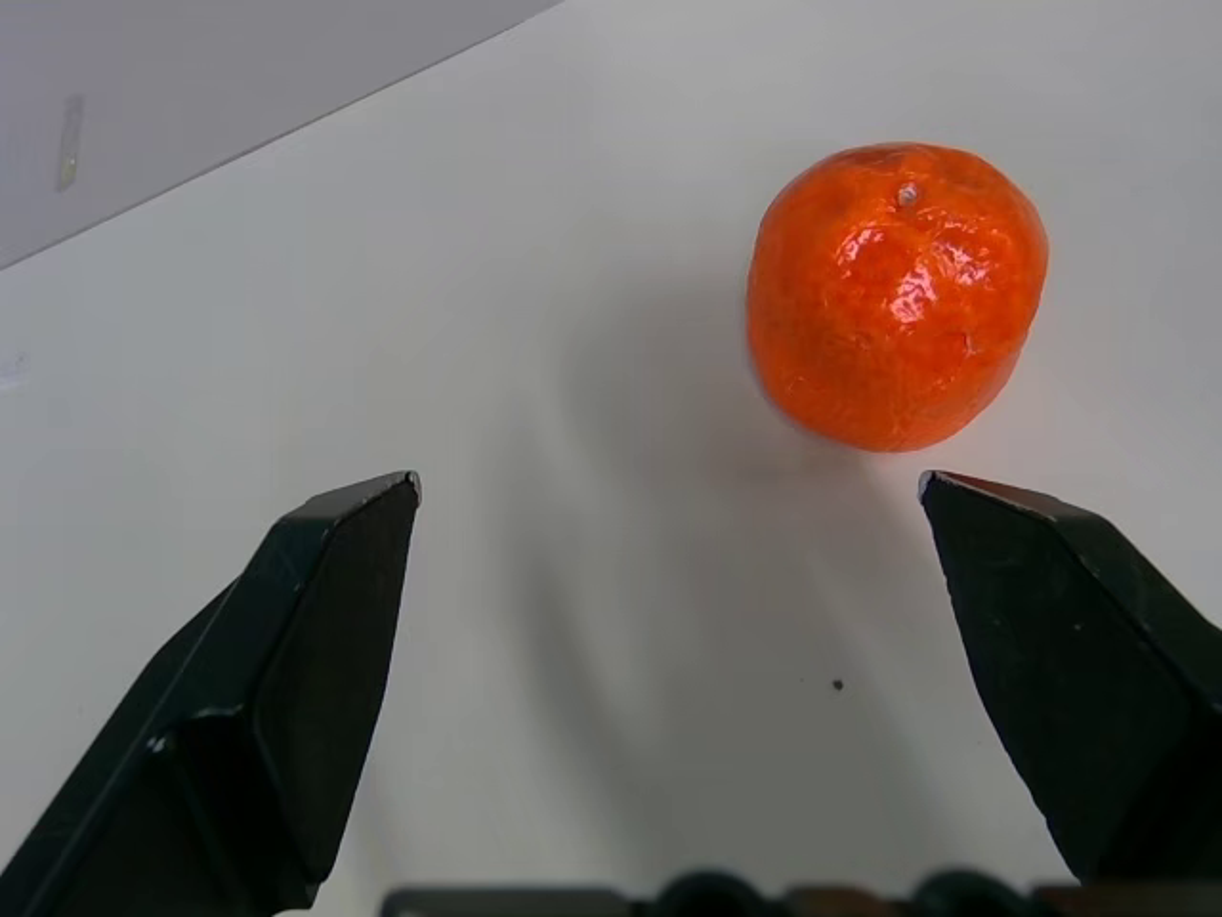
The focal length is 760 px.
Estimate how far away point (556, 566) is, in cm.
20.4
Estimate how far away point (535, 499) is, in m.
0.21
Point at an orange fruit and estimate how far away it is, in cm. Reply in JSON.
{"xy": [902, 258], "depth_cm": 15.3}
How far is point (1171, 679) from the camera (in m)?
0.06
